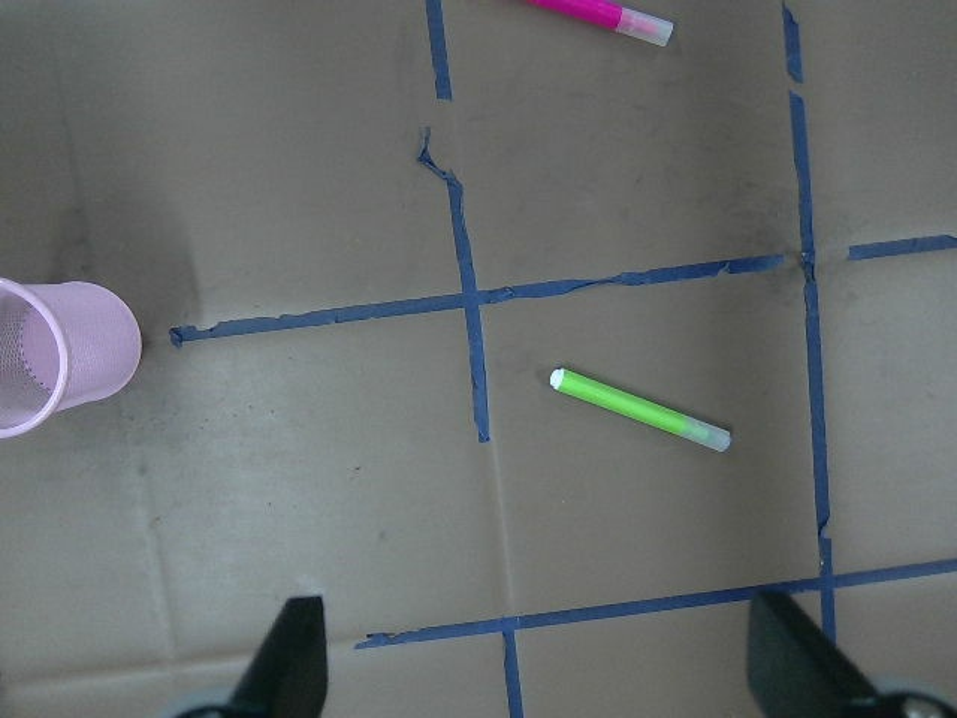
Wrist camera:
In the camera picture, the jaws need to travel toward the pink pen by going up.
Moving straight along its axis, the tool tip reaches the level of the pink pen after 32 cm.
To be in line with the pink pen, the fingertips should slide 8 cm to the right.
